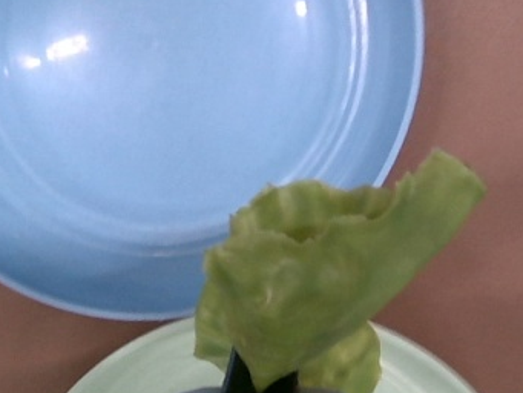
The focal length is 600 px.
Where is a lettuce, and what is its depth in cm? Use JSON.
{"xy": [327, 263], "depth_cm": 12.8}
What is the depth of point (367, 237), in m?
0.13
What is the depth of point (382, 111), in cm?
20.9
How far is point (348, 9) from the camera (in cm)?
21.5
